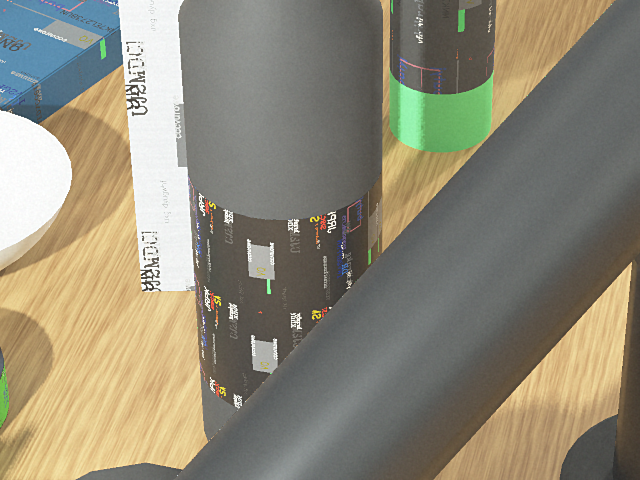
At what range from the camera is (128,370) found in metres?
1.090

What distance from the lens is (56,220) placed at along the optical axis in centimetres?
119.3

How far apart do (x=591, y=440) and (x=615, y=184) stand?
294 mm

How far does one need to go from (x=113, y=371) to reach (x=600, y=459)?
0.259 m

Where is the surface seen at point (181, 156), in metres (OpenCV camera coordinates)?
(-0.070, -0.042, 1.087)

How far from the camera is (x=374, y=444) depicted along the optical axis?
2.339ft

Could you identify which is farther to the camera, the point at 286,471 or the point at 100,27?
the point at 100,27

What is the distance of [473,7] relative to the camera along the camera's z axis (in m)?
1.186

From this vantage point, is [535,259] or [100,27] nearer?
[535,259]

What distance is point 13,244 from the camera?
3.622ft

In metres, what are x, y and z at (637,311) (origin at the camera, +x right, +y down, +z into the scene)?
(0.133, 0.030, 0.896)

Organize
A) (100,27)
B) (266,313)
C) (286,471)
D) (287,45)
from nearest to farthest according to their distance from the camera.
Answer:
(286,471)
(287,45)
(266,313)
(100,27)

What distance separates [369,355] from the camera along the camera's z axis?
71.6cm

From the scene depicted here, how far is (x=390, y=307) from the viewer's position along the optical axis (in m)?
0.721

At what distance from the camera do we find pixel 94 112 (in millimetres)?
1278

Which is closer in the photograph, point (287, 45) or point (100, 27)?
point (287, 45)

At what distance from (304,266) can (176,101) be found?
0.521ft

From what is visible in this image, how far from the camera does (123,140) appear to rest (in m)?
1.255

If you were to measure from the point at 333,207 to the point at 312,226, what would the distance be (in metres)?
0.012

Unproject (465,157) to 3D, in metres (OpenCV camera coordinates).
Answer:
(0.084, -0.048, 1.236)

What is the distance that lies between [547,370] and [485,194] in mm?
373

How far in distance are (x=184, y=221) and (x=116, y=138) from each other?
0.526 feet

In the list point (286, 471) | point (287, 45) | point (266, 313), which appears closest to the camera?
point (286, 471)
